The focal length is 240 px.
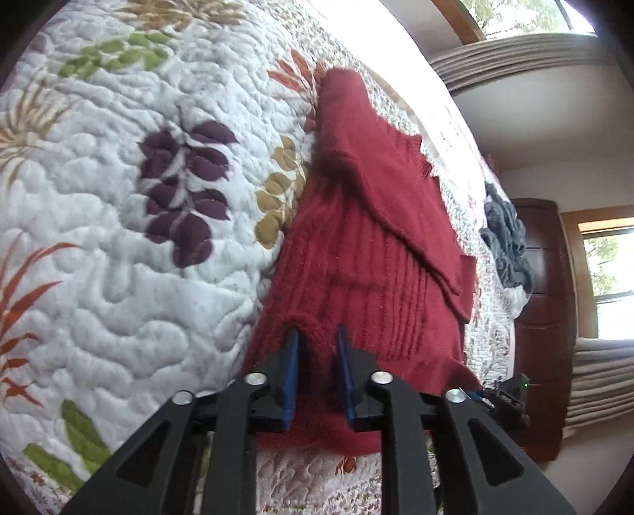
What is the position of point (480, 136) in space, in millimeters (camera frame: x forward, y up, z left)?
(1364, 1040, -1263)

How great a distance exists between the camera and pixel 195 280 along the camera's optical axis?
10.0cm

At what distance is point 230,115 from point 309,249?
0.105 meters

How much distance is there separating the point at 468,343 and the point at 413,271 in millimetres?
312

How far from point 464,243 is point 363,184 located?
489mm

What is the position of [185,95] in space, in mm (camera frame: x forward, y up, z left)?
(107, 110, 83)

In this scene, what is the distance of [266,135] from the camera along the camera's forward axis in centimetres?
14.9

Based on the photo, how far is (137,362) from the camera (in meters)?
0.081

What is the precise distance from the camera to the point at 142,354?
82 mm

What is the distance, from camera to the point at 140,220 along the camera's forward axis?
9.3 cm

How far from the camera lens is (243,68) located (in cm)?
13.4

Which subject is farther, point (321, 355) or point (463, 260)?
point (463, 260)

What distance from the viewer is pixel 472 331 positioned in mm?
509

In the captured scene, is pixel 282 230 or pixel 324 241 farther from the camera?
pixel 324 241

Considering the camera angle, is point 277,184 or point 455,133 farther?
point 455,133

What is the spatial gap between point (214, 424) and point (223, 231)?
87 mm

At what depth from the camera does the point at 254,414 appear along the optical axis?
0.214ft

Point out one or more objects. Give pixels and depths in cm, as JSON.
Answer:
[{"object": "red sweater", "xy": [377, 253], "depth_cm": 22.3}]
